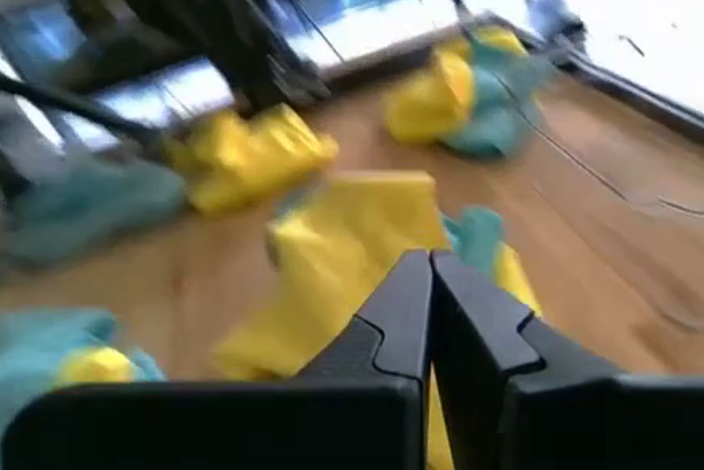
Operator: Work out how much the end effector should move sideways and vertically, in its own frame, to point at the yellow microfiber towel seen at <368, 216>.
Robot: 2.4 cm left, 10.0 cm down
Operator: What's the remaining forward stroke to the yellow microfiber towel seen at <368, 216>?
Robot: 25.2 cm
